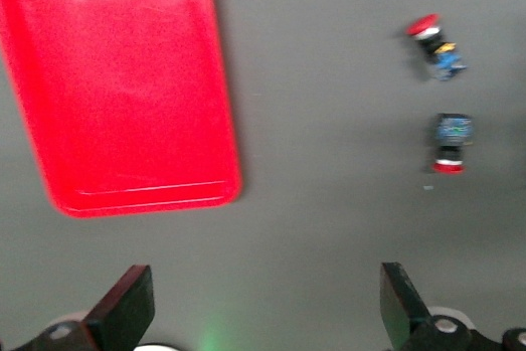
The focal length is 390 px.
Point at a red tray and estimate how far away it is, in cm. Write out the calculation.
Position in the image: (109, 77)
Edges: (16, 98), (224, 66)
Span in the image = sqrt((224 - 16)**2 + (98 - 66)**2) = 210 px
Actual span ~ 27.1 cm
Distance from the camera = focal length * actual span / span in the image = 390 * 27.1 / 210 = 50.3 cm
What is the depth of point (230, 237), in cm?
58.3
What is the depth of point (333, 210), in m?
0.57
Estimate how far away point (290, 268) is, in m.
0.60
